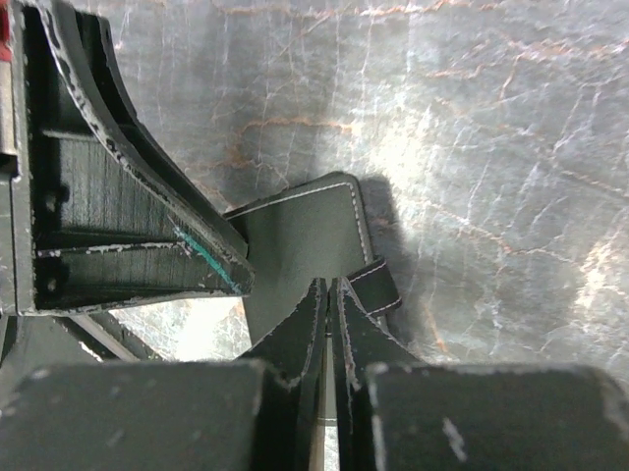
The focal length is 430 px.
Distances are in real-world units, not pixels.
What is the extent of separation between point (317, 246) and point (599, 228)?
10.7cm

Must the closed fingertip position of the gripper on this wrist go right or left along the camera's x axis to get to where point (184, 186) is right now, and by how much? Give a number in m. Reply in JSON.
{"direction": "left", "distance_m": 0.063}

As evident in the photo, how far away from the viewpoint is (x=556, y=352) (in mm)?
157

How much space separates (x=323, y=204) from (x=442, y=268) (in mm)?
57

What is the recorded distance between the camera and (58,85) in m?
0.13

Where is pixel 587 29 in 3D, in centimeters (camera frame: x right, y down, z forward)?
(9.4, -7.1, 14.1)

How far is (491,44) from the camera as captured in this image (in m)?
0.16

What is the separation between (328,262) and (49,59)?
11.8 cm

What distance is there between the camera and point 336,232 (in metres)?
0.18

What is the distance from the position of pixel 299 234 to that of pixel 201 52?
0.11m

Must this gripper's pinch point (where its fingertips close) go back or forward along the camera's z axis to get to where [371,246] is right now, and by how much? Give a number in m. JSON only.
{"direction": "forward", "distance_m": 0.033}

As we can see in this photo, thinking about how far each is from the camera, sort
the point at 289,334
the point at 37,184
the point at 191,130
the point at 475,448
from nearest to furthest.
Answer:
1. the point at 475,448
2. the point at 289,334
3. the point at 37,184
4. the point at 191,130

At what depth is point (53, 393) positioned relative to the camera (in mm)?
33

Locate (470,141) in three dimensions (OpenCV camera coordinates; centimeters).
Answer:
(6.1, -3.7, 16.4)

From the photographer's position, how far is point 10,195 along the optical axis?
12.9 centimetres

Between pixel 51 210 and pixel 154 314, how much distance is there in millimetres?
135

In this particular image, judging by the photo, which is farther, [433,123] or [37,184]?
[433,123]

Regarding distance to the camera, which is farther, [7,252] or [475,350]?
[475,350]

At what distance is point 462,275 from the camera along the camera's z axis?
171mm

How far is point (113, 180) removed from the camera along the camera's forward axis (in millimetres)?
147

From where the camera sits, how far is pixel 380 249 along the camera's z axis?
18.7 centimetres

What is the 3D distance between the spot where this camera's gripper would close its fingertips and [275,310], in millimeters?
58

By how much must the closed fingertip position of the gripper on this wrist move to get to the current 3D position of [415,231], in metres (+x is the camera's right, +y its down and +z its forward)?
(0.037, -0.020, 0.030)

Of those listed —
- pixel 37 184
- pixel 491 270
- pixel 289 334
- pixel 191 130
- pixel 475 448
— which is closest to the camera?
pixel 475 448

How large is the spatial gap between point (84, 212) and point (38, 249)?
18 mm

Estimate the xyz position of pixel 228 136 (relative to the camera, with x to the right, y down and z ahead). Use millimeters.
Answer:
(-44, -51, 221)

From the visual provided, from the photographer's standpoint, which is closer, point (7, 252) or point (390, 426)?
point (390, 426)
